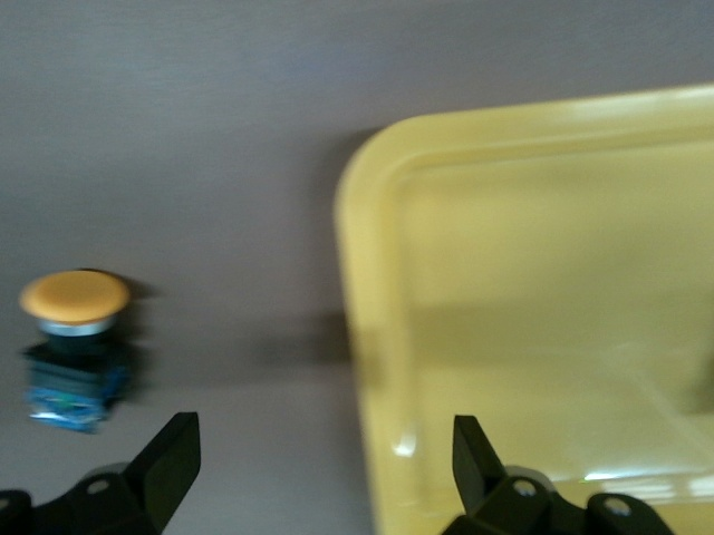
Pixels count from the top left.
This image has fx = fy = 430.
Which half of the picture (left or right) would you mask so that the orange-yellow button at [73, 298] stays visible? Right.
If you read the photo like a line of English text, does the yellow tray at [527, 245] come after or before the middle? After.
